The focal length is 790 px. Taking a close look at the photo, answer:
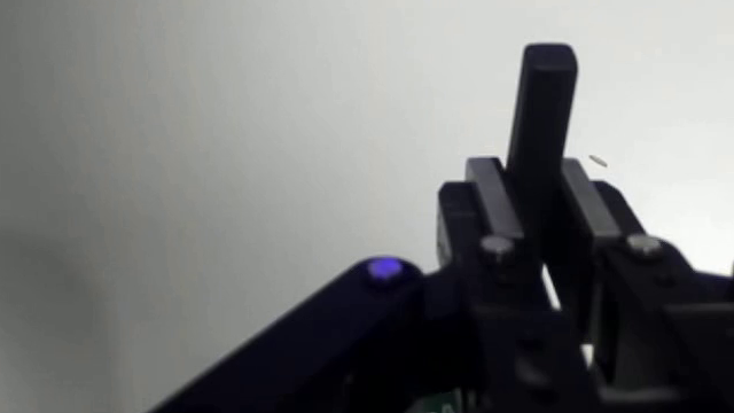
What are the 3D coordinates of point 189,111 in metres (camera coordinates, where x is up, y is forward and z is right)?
(0.043, 0.349, -0.079)

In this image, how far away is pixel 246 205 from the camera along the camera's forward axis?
33.2 cm

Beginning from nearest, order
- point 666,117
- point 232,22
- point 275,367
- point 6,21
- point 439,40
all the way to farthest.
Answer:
point 275,367 < point 666,117 < point 439,40 < point 232,22 < point 6,21

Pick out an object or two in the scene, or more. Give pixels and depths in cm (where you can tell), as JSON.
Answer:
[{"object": "silver spoon", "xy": [546, 99], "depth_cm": 14.9}, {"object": "stray grain", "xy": [598, 160]}]

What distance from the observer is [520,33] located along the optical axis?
0.328 metres

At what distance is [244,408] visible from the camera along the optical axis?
0.312ft

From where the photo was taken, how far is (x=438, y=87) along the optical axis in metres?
0.329

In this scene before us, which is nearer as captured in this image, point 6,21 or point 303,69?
point 303,69

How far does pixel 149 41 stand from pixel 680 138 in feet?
0.779

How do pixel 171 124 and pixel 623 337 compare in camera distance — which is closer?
pixel 623 337

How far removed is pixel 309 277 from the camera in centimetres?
31.9

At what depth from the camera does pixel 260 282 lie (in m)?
0.322

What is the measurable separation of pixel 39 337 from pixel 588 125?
0.242m

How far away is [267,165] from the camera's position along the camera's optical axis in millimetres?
335

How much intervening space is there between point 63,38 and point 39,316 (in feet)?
0.432

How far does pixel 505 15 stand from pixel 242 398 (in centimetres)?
26.8

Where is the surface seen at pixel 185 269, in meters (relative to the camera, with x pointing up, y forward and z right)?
(-0.025, 0.330, -0.075)

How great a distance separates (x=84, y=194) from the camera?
13.74 inches
